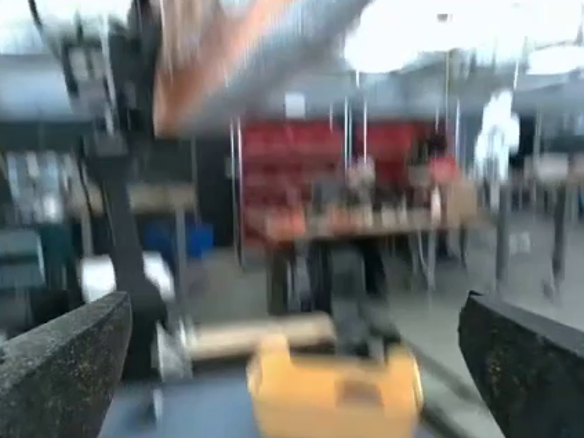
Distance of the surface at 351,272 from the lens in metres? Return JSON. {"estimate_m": 3.21}
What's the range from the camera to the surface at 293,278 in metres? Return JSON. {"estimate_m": 3.01}
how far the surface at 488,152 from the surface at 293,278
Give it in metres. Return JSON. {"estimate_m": 1.72}
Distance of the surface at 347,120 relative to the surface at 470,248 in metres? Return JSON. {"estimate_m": 1.67}
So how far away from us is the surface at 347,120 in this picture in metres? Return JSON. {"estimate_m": 4.50}
